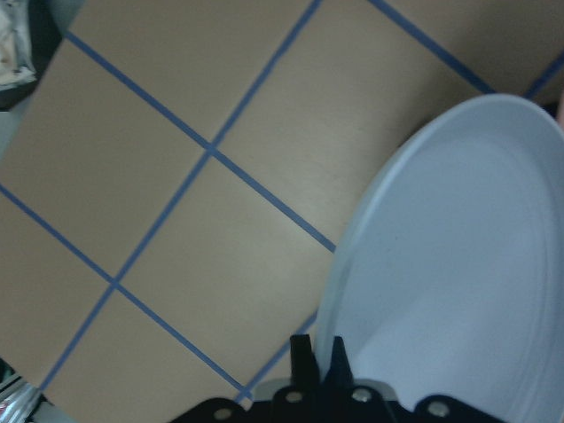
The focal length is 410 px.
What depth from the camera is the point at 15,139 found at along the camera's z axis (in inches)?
21.89

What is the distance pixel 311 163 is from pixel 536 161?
0.285 metres

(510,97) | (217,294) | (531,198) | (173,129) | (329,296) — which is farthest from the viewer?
(217,294)

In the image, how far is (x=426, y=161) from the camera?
0.189 m

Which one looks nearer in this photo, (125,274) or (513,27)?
(513,27)

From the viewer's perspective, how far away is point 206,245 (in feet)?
1.742

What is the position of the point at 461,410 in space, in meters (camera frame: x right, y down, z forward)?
(0.045, 0.050, 0.103)

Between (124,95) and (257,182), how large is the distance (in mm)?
197

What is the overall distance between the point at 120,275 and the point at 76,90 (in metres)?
0.249

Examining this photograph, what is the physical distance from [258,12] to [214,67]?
7.8 centimetres

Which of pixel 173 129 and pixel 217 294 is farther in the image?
pixel 217 294

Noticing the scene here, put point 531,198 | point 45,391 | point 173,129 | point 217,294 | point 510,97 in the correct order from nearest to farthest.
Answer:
point 510,97 < point 531,198 < point 173,129 < point 217,294 < point 45,391

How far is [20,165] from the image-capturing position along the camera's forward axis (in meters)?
0.563

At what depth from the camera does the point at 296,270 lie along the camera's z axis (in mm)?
514

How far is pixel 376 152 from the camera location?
464 mm

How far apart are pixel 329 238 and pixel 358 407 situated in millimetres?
391

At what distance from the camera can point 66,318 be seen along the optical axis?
1.972 ft

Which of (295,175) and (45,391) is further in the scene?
(45,391)

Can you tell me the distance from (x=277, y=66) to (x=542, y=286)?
0.345m

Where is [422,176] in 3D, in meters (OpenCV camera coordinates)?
(0.065, -0.016, 0.191)

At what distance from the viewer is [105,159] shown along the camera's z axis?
1.752ft

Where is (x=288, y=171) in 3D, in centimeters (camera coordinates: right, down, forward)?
(0.8, -4.7, 48.9)

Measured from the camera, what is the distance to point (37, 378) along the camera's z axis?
0.637m
